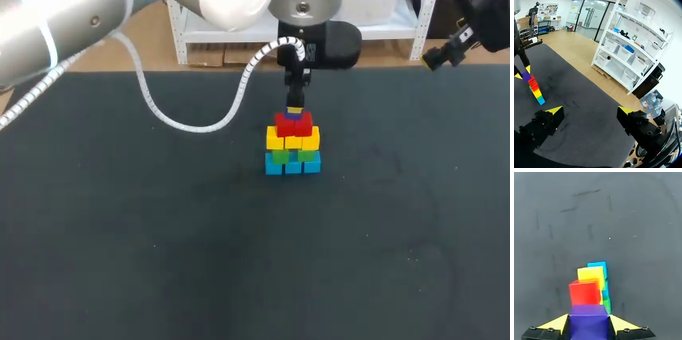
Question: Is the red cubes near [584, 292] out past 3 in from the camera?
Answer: Yep.

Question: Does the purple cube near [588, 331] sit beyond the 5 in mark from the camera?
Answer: Nope.

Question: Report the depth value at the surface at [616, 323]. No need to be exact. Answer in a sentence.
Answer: Looking through the camera, the surface at [616, 323] is about 3 in away.

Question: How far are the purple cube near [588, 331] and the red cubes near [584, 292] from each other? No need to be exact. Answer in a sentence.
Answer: In the real scene, the purple cube near [588, 331] and the red cubes near [584, 292] are separated by 2 in, point to point.

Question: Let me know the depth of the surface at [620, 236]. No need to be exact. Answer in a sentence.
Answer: The surface at [620, 236] appears at a camera distance of 10 in.

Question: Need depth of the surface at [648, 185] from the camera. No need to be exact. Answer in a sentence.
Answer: Looking through the camera, the surface at [648, 185] is about 10 in away.

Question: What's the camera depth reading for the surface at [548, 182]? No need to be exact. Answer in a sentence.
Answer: The distance from the camera to the surface at [548, 182] is 11 in.

